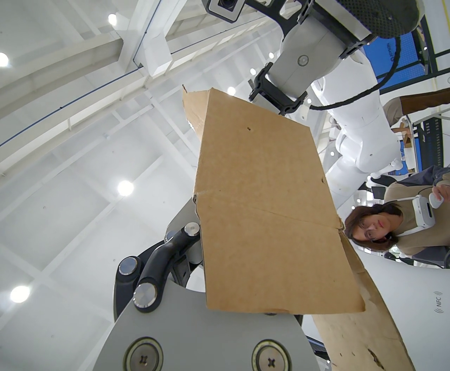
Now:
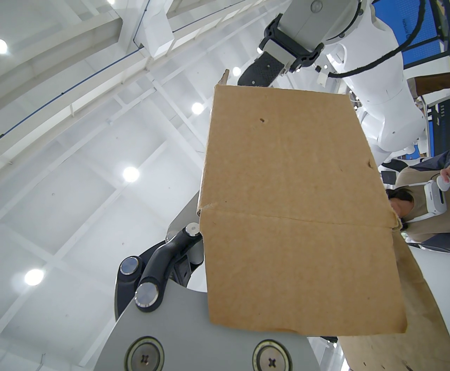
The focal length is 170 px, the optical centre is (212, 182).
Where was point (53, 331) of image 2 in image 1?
[39, 352]
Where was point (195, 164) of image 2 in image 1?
[190, 178]
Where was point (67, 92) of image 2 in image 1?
[65, 106]
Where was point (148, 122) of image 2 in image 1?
[145, 136]
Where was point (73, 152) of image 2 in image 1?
[68, 165]
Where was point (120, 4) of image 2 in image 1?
[122, 26]
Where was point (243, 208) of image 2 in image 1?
moved
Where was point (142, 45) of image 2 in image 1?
[141, 65]
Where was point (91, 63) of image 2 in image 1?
[91, 80]
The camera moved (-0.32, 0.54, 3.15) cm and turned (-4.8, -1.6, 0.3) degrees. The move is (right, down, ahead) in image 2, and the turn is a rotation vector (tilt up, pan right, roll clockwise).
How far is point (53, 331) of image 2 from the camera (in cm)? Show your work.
Same point in image 1: (39, 352)
Lens distortion: too large to triangulate
Estimated depth ≈ 364.4 cm
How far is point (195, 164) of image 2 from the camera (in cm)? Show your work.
Same point in image 1: (190, 178)
Lens distortion: small
Corrected for the turn = (190, 178) rotated by (4.8, 1.6, -0.3) degrees = (195, 164)
Shift in x = 195 − 195 = 0 px, too small to triangulate
Estimated depth ≈ 480.1 cm
